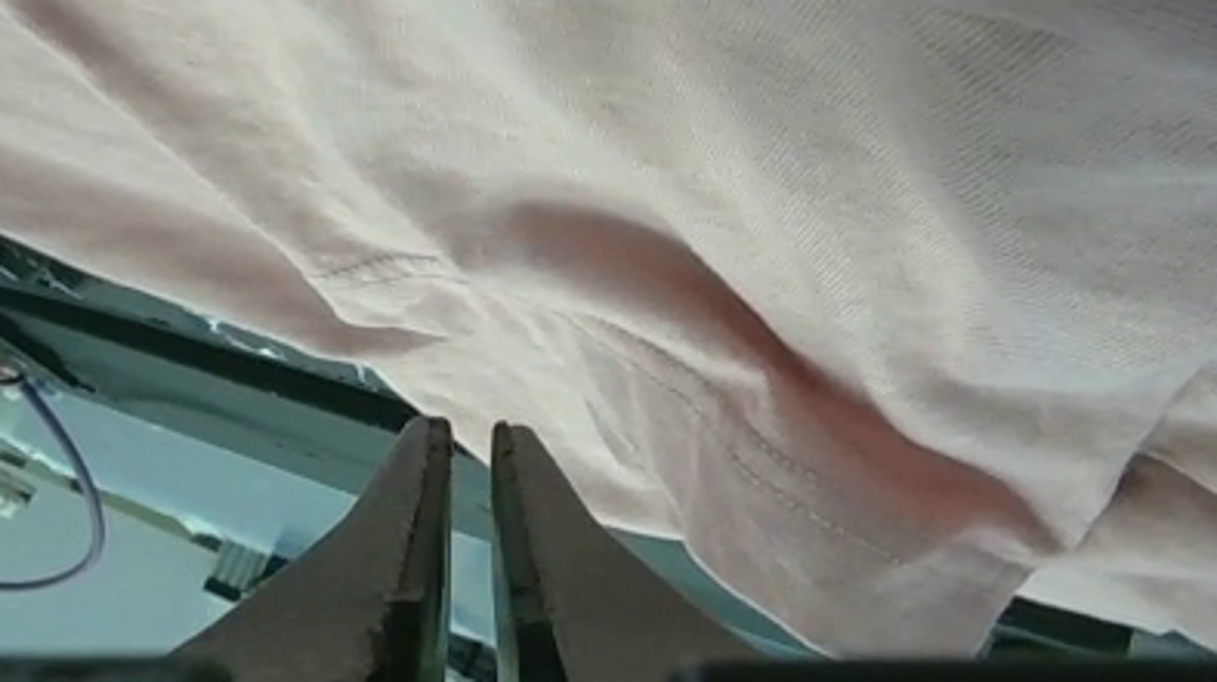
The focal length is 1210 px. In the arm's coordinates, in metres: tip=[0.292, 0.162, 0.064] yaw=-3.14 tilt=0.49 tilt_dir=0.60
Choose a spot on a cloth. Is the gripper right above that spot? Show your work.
Cloth: at (801, 13)
Spot straight below the gripper: (606, 137)
Error right in the image ≈ 0.019 m
Error up in the image ≈ 0.046 m
Image right, in the arm's axes = (cos(yaw), sin(yaw)) = (cos(-3.14), sin(-3.14)) = (-1.000, -0.002)
Image up, in the arm's axes = (-sin(yaw), cos(yaw)) = (0.002, -1.000)
Move = error right · image right + error up · image up = 0.019 · (-1.000, -0.002) + 0.046 · (0.002, -1.000) = (-0.019, -0.046) m
Goal = tip + move = (0.292, 0.162) + (-0.019, -0.046) = (0.273, 0.116) m
Length of the move = √((-0.019)² + (-0.046)²) = 0.050 m
Lined up (within 0.02 m)? 0.050 ≥ 0.02, so no
